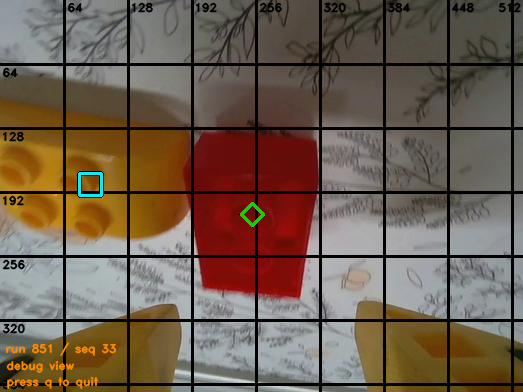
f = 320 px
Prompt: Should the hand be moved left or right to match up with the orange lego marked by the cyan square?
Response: Confirmed: left.

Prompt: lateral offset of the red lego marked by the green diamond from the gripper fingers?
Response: Maybe 0.4 centimeters left.

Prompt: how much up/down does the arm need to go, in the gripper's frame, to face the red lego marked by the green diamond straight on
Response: Moving 3.2 centimeters up aligns it.

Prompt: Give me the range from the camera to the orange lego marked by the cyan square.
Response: 8.2 centimeters from the camera.

